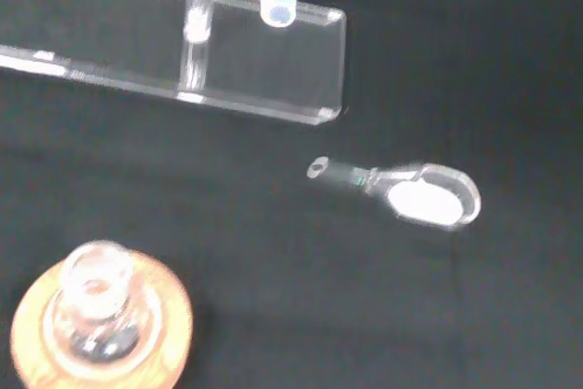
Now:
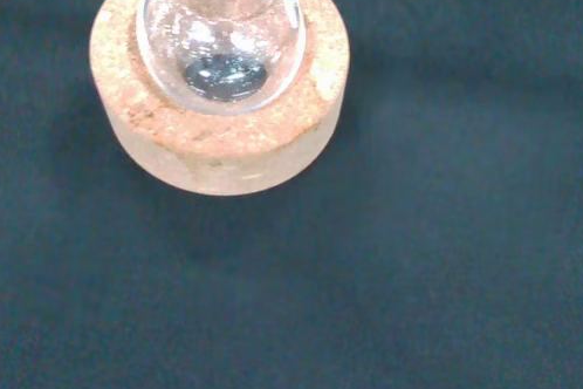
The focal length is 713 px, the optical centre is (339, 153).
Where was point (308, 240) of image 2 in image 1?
out of view
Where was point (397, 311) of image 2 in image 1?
out of view
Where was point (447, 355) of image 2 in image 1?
out of view
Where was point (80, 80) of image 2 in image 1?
[2, 338]
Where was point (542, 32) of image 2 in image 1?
[334, 293]
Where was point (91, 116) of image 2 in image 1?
[8, 367]
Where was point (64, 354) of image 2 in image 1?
out of view
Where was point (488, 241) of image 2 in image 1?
out of view
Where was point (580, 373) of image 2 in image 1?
out of view
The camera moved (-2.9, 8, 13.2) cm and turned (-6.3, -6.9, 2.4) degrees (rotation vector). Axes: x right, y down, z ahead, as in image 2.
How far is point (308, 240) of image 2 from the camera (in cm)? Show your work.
Same point in image 1: out of view, so can't triangulate
Depth: about 22.5 cm
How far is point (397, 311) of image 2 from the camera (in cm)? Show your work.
Same point in image 1: out of view, so can't triangulate
Depth: about 21.8 cm
